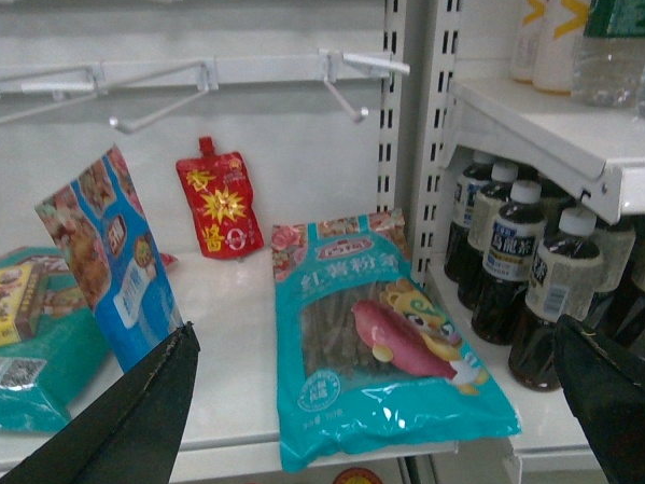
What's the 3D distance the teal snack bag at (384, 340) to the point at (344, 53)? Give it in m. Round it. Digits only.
0.36

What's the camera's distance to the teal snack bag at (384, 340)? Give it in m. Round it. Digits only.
0.42

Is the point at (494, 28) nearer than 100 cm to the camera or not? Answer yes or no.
yes

